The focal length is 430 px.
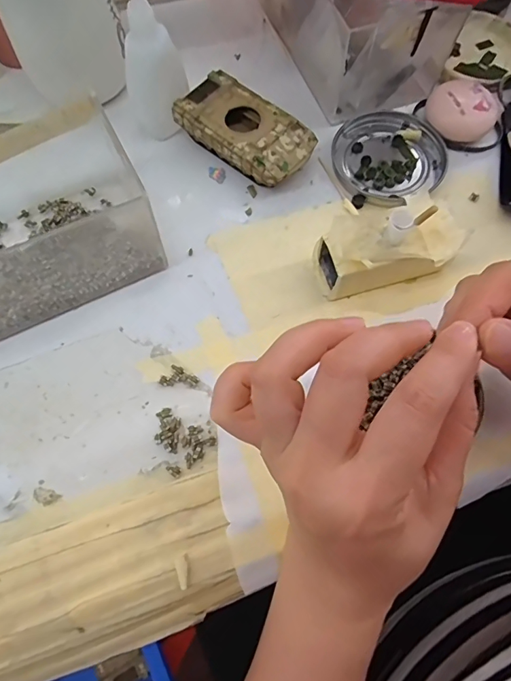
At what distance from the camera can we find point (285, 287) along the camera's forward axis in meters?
0.276

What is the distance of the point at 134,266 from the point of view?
0.877ft

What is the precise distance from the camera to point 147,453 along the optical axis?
240 mm

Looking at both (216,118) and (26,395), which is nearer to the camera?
(26,395)

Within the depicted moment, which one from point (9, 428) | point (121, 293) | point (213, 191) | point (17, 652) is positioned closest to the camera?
point (17, 652)

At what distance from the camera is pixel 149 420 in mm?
247

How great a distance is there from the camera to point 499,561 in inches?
11.94

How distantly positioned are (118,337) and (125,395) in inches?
1.45

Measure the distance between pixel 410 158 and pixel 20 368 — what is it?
298 mm

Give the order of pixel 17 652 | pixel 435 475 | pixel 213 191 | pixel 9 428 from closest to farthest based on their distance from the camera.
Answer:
pixel 435 475
pixel 17 652
pixel 9 428
pixel 213 191

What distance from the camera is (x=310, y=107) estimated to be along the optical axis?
333 millimetres

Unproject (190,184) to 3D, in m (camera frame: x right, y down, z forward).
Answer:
(-0.046, -0.110, 0.303)

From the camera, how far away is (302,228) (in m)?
0.292

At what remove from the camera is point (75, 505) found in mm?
228

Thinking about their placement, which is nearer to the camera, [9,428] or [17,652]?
[17,652]

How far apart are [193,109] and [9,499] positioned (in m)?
0.269

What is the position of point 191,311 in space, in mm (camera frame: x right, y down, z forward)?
(-40, -18, 271)

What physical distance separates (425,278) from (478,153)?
0.116m

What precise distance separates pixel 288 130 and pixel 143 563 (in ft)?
0.905

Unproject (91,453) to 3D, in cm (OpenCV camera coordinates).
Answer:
(-9.1, 6.3, 24.0)

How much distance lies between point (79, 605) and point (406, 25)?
375 mm

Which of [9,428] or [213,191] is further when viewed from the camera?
[213,191]

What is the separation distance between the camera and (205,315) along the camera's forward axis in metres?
0.270
